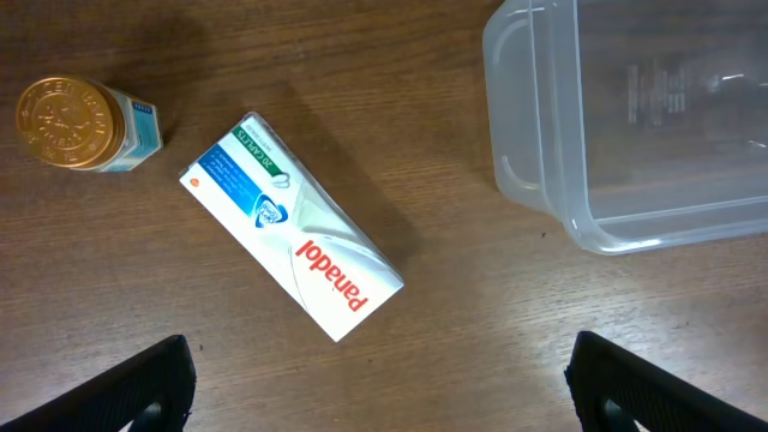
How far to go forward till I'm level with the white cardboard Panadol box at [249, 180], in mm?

113 millimetres

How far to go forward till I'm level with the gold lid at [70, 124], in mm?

93 millimetres

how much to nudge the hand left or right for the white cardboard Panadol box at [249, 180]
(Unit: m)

left 0.068 metres

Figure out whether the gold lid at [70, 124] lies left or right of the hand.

left

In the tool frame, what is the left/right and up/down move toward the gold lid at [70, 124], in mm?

left 133 millimetres and up 36 millimetres

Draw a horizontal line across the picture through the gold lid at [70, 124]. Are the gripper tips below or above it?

below

